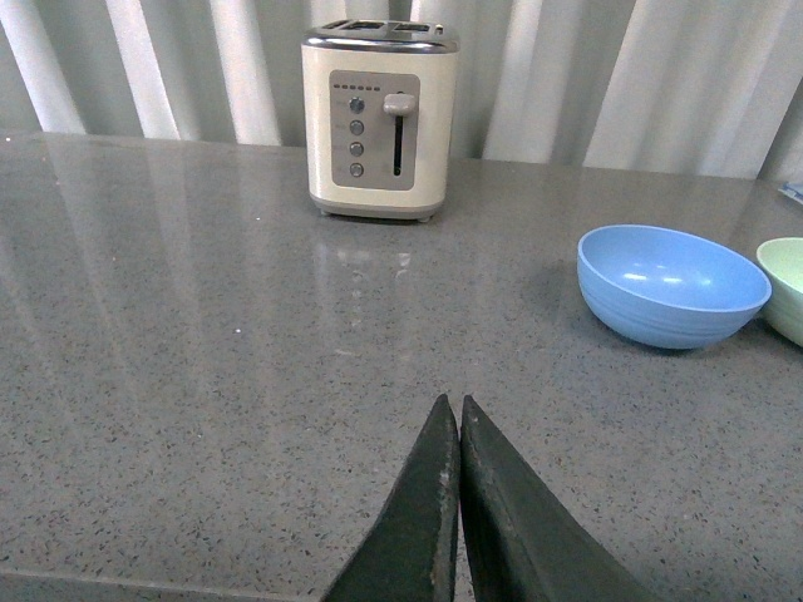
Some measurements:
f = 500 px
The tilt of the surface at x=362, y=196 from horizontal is 88 deg.
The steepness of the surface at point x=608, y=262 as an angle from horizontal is 61 deg.
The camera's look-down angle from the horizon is 32 deg.
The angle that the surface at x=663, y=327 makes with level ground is 71 deg.
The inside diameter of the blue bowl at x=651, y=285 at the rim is 13 cm.
